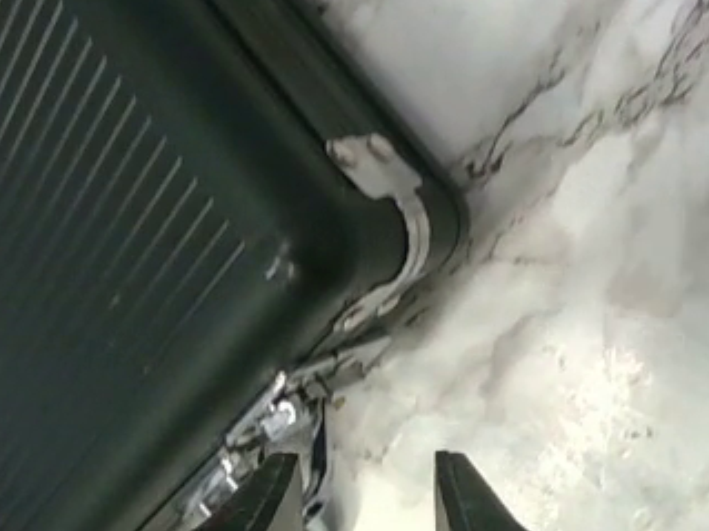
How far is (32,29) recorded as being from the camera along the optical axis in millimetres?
179

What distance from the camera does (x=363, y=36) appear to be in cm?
21.0

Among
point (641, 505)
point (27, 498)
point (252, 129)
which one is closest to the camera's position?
point (252, 129)

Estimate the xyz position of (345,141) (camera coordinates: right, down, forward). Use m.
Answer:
(-0.002, -0.024, 0.173)

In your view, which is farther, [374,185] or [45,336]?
[45,336]

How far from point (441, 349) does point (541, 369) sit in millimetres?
26

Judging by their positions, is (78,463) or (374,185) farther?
(78,463)

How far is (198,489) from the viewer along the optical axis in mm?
219

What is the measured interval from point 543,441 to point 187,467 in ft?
0.27

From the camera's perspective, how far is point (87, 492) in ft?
0.66

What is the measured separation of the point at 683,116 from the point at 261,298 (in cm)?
9.0

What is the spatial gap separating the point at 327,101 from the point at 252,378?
0.189 ft

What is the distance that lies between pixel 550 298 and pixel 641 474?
4.4 centimetres

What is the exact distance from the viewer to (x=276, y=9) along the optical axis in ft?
0.64

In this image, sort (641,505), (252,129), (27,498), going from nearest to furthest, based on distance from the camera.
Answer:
(252,129) → (641,505) → (27,498)

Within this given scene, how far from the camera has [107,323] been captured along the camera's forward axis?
0.18m

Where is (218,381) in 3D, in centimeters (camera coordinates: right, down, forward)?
(-2.7, 2.3, 17.2)

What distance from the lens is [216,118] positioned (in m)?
0.16

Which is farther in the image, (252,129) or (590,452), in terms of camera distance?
(590,452)

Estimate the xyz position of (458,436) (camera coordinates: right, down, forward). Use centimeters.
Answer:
(2.6, 4.3, 21.4)

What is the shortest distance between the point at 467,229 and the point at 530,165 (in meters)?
0.02

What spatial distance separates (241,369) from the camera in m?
0.17

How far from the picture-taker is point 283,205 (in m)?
0.16
